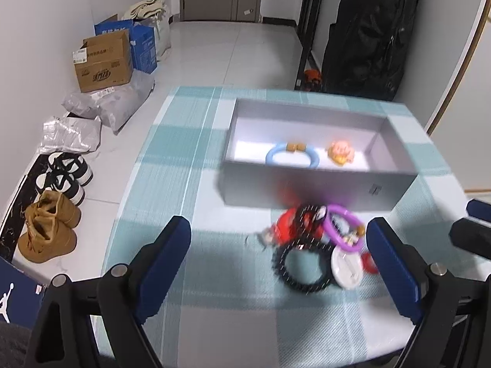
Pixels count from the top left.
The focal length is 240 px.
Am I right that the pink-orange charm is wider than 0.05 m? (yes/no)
No
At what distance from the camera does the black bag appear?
0.464 m
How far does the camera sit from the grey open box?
0.202 m
